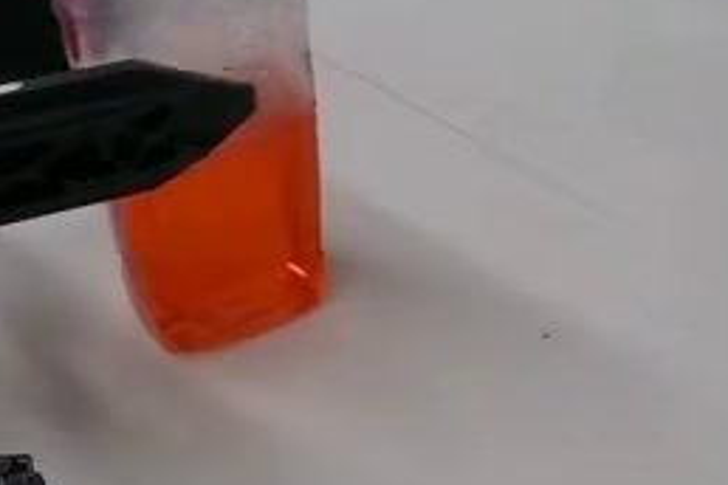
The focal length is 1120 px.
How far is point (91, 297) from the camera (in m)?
0.326
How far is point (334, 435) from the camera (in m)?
0.275
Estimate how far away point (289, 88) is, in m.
0.272
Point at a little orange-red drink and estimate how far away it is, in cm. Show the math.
Pixel: (227, 229)
Opposite edges: (65, 39), (306, 9)
Span in the image = √((306 - 65)² + (39 - 9)²) = 243 px
True span ≈ 5.7 cm
Distance = focal length · true span / span in the image = 1120 · 5.7 / 243 = 26.3 cm
